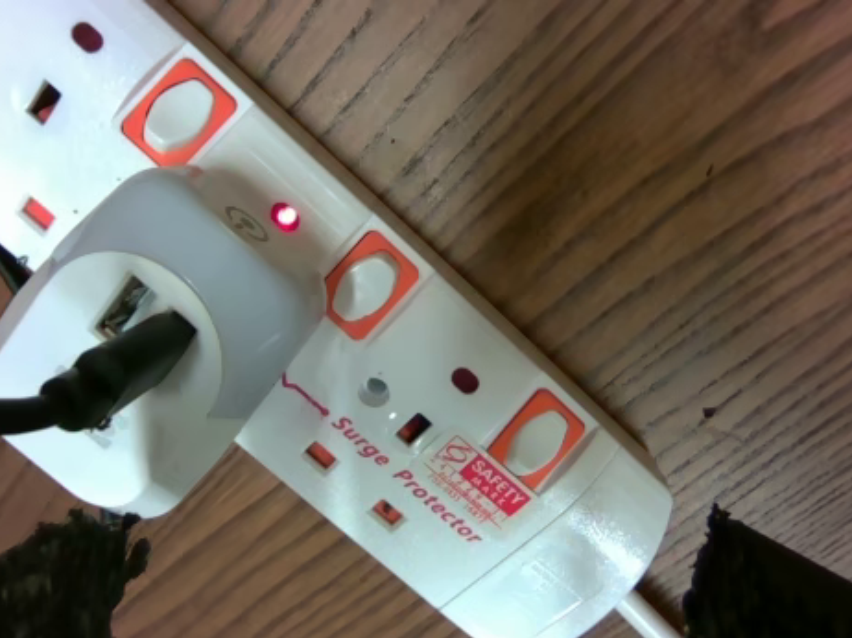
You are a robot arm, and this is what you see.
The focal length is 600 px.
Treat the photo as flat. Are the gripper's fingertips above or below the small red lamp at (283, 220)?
Below.
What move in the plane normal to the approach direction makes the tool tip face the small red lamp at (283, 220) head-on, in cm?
2.8 cm to the left, 3.9 cm up.
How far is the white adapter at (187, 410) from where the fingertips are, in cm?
About 4.7 cm.
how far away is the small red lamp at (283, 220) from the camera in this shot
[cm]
About 12.9 cm.
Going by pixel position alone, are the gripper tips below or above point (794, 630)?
Above.
